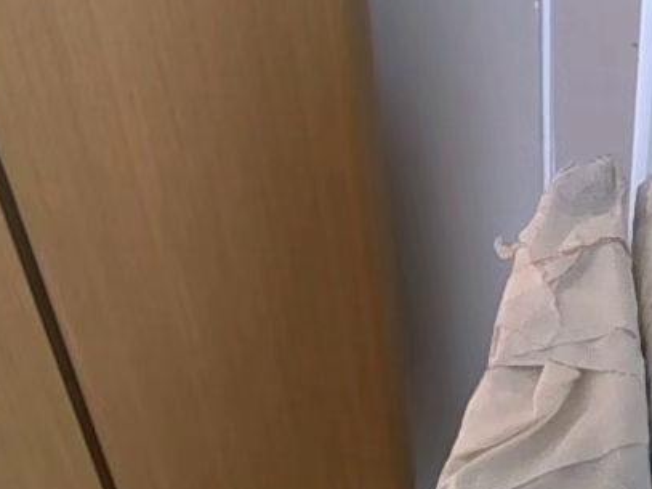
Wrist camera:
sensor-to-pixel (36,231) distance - 45.0 cm
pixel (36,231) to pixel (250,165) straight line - 9.6 cm
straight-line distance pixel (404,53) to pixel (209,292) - 15.9 cm
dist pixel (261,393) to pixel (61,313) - 9.2 cm
